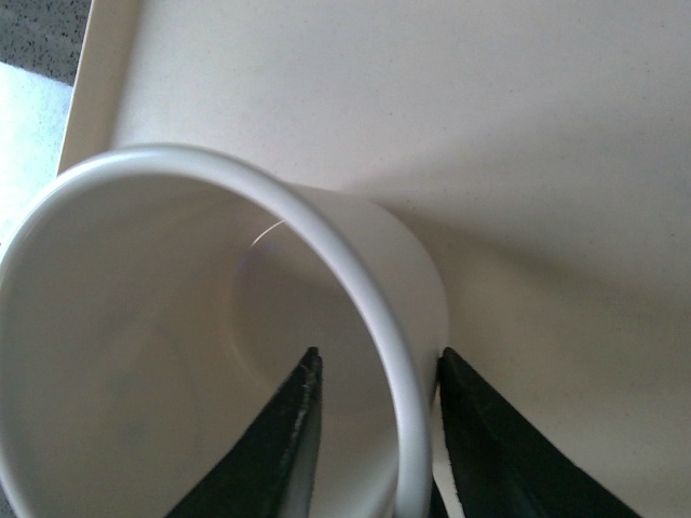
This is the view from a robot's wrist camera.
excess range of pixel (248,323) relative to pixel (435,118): 2.2 cm
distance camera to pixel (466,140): 14.4 cm
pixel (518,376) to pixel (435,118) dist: 9.1 cm
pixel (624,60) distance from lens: 12.8 cm
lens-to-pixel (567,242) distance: 13.5 cm
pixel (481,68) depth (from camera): 14.1 cm
